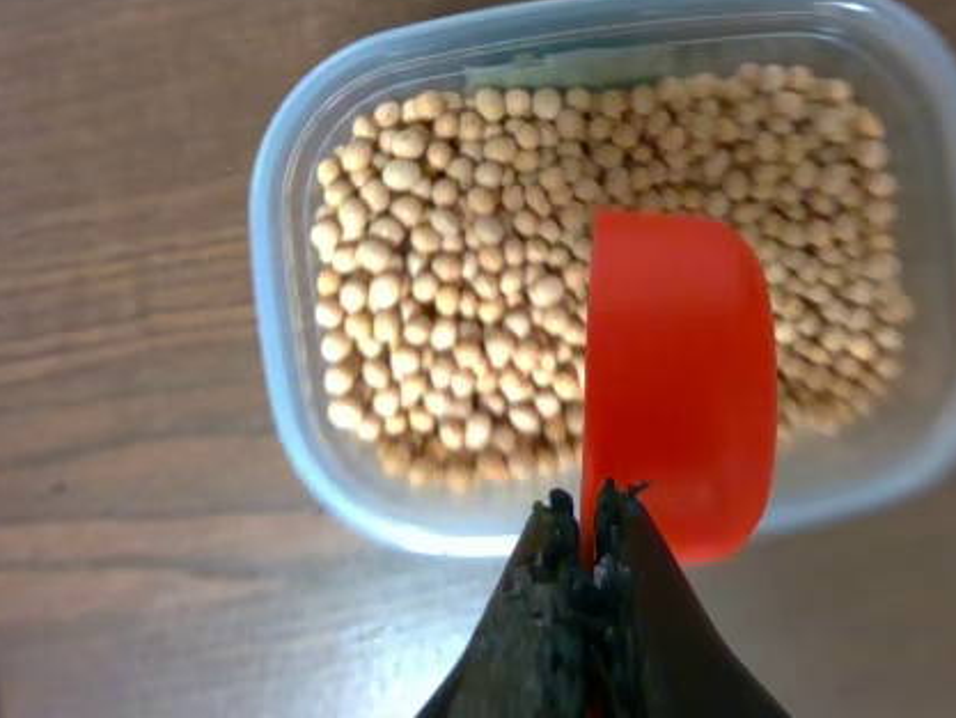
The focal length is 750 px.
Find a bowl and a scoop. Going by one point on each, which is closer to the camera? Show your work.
Bowl: pixel (633, 33), depth ≈ 16.6 cm
Scoop: pixel (679, 324), depth ≈ 11.1 cm
Comparison: 11.1 < 16.6
Answer: scoop
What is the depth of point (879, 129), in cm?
18.0
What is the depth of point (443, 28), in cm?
15.8
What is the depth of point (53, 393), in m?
0.230
